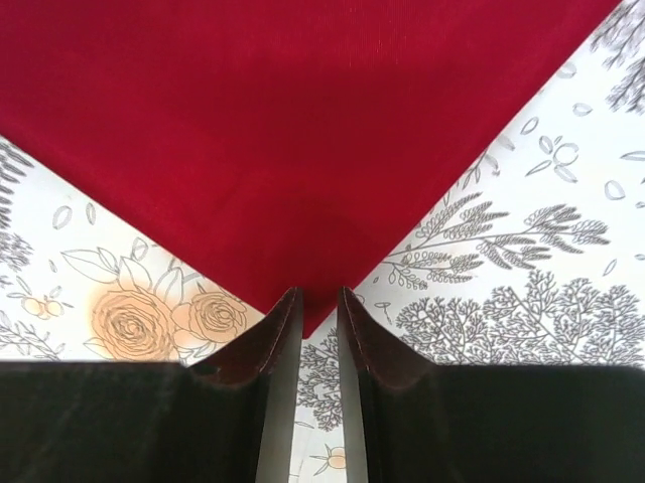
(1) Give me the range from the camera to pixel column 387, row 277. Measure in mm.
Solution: About 166 mm
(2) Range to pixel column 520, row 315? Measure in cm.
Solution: About 16.8 cm
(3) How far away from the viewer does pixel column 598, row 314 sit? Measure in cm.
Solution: About 16.5 cm
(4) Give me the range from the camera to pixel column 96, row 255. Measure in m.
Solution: About 0.171 m
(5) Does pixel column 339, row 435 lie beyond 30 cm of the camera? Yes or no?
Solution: No
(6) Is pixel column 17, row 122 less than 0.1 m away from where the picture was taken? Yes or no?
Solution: No
